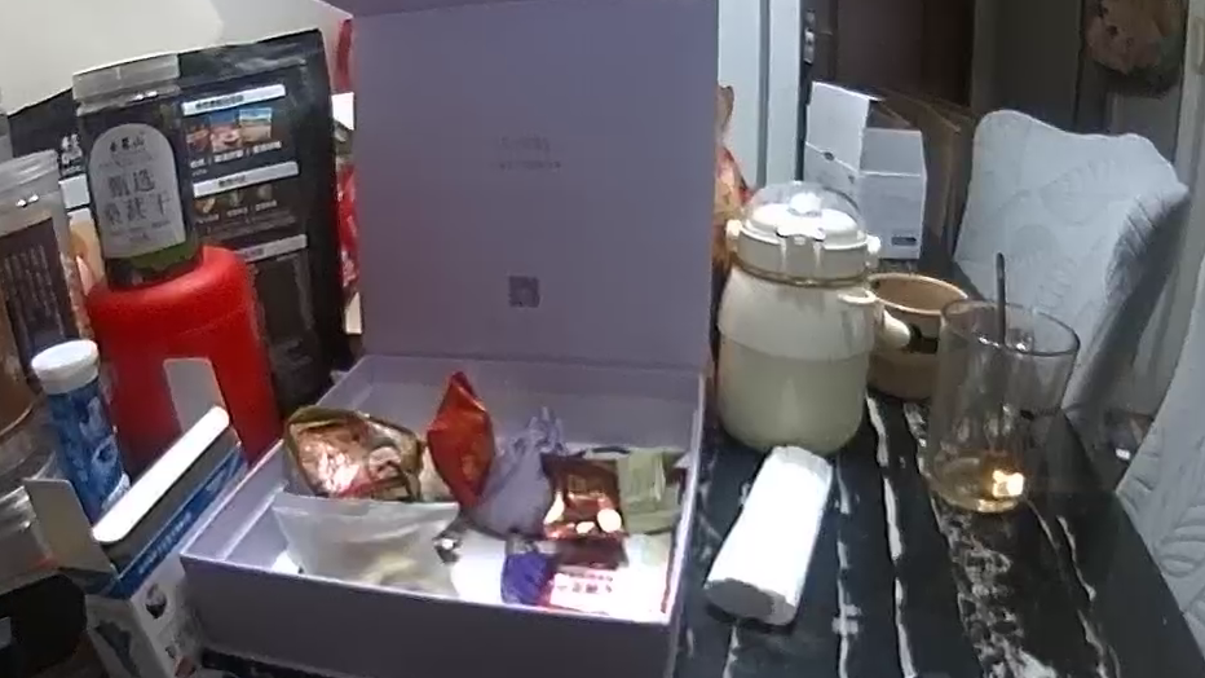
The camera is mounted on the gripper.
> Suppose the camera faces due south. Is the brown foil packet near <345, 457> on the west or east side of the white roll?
east
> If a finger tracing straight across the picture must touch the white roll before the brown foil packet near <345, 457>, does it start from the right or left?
right
